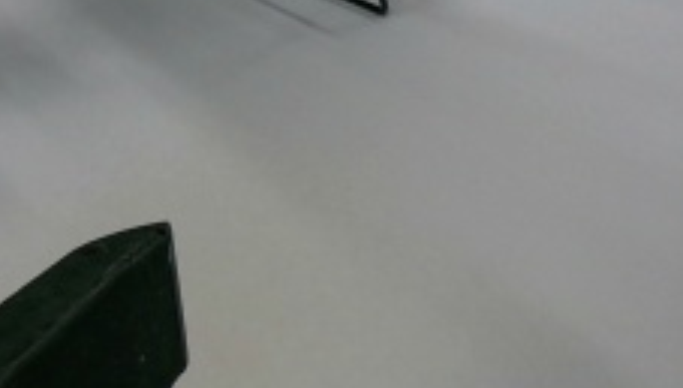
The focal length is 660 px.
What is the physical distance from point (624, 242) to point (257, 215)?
13.9cm

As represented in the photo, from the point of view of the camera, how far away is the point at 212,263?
254 millimetres

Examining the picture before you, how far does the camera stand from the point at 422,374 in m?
0.199

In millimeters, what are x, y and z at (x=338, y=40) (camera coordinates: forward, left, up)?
(336, 0, 78)

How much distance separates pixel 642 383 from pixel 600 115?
11.8cm

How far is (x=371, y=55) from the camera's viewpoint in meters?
0.321

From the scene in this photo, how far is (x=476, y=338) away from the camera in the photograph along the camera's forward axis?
7.96 inches

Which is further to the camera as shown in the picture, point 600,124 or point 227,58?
point 227,58

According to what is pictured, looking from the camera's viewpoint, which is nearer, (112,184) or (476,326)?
(476,326)

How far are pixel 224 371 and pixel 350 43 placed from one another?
0.180 metres

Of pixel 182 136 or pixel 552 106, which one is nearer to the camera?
pixel 552 106

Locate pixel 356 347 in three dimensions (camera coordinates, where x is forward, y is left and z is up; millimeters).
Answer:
(212, -6, -49)

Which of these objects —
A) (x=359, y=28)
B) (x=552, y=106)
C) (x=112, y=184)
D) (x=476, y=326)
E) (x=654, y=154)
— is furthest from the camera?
(x=359, y=28)

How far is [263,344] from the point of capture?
0.223 meters

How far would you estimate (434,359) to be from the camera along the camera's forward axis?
0.661 feet

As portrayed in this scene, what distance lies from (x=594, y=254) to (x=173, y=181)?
0.582 feet

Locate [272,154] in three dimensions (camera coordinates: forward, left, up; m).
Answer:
(0.288, 0.028, 0.017)

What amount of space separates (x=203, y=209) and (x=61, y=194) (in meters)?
0.072

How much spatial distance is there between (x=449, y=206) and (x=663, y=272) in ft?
0.260

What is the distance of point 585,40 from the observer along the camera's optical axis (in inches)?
11.36

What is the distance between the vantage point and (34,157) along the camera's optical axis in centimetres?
32.9

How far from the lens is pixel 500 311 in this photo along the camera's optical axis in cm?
20.6

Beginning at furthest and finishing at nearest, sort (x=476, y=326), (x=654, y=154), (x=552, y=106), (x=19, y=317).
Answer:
(x=552, y=106) → (x=654, y=154) → (x=476, y=326) → (x=19, y=317)
